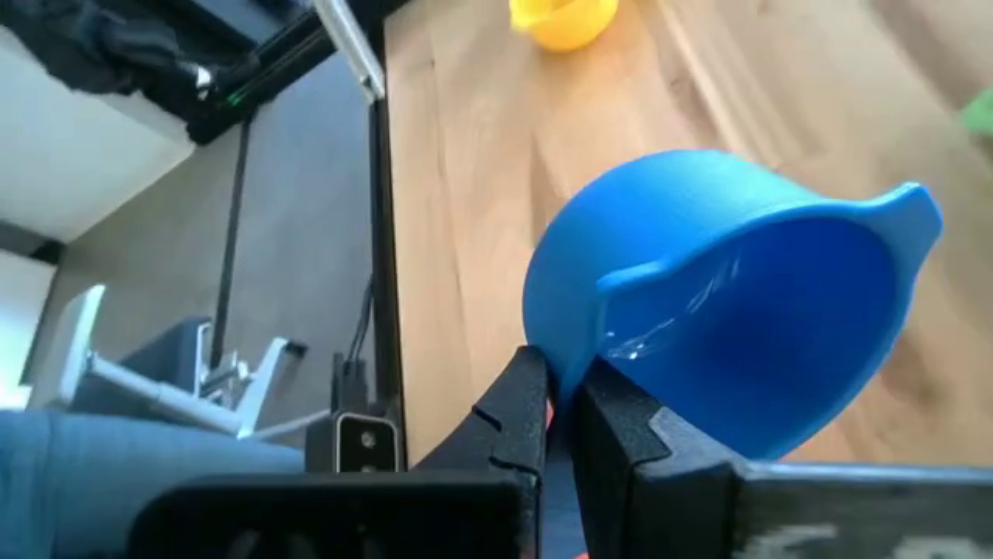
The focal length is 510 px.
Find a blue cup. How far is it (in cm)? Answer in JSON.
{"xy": [719, 278], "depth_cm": 14.0}
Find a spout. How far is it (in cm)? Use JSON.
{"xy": [905, 216], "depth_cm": 8.9}
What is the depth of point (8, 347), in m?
2.60
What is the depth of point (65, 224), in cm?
280.7
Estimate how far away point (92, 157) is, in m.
2.52
